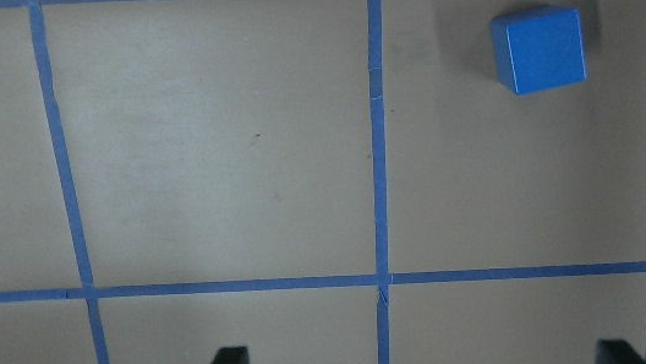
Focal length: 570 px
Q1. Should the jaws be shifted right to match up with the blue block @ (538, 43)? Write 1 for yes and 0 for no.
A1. 1

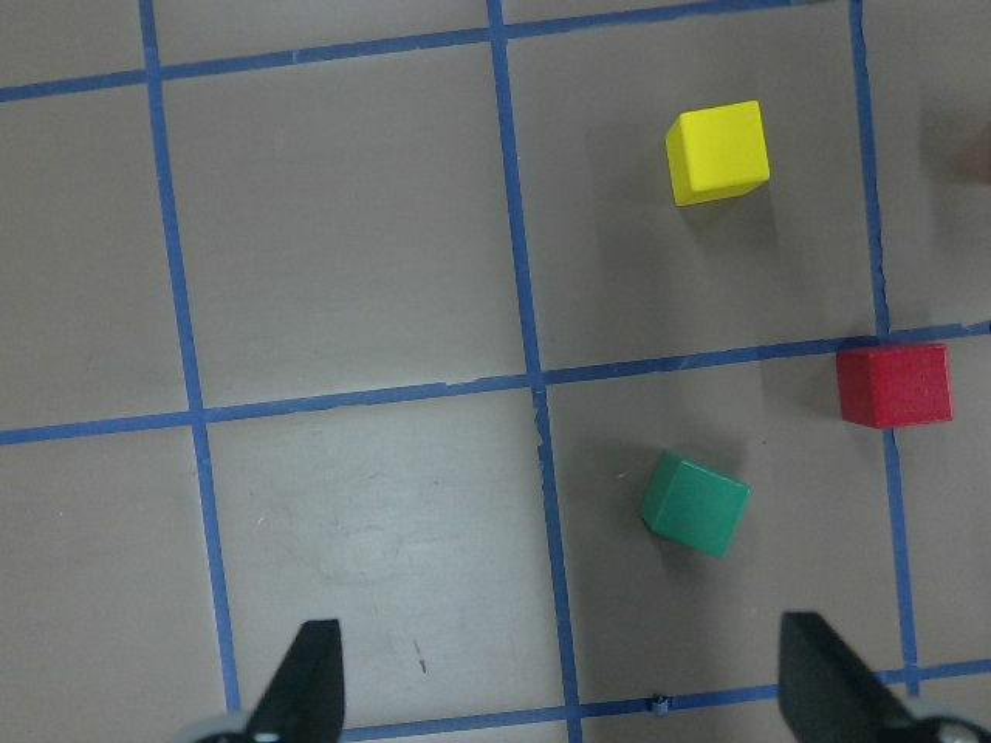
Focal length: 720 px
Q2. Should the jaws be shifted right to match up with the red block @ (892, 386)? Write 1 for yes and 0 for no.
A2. 1

